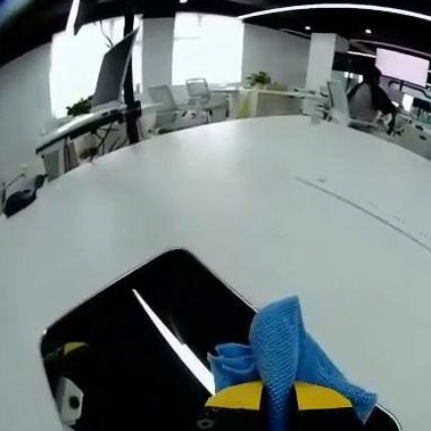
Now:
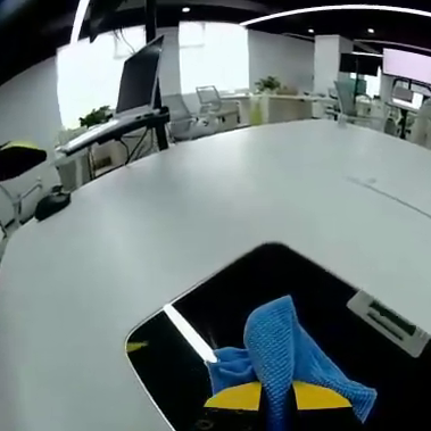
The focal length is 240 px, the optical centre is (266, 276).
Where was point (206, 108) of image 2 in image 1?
[194, 101]
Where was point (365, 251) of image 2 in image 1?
[287, 258]
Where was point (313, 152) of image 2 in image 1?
[272, 149]
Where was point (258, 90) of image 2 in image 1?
[249, 84]
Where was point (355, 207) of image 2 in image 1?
[294, 208]
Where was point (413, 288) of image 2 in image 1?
[335, 303]
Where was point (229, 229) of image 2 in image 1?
[154, 231]
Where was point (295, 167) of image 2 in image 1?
[245, 165]
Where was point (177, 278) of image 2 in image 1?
[97, 280]
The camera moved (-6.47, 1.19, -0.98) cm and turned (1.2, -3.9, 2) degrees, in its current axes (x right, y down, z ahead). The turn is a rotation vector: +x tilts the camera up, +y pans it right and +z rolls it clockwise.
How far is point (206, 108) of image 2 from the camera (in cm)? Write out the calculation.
Same point in image 1: (194, 101)
Lens distortion: too large to triangulate
Depth by eye ≈ 309.1 cm
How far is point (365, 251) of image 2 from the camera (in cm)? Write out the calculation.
Same point in image 1: (287, 258)
Lens distortion: too large to triangulate
Depth by eye ≈ 22.1 cm
